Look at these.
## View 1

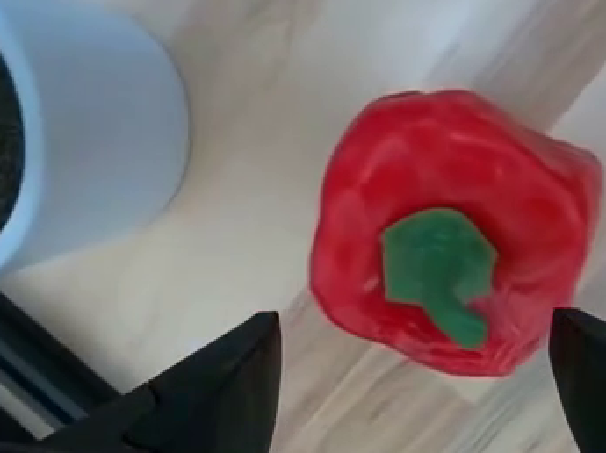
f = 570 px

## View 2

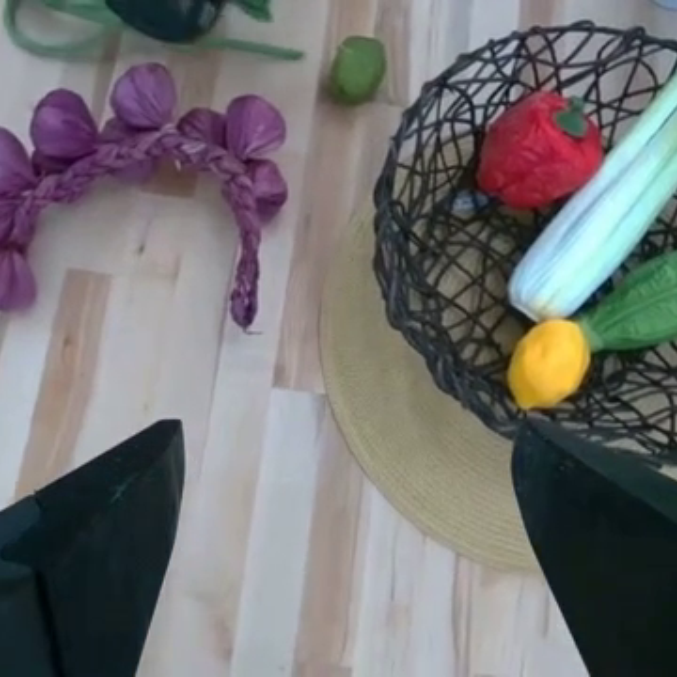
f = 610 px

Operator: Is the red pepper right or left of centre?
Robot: right
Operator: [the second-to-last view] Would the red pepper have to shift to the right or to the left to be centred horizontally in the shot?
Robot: left
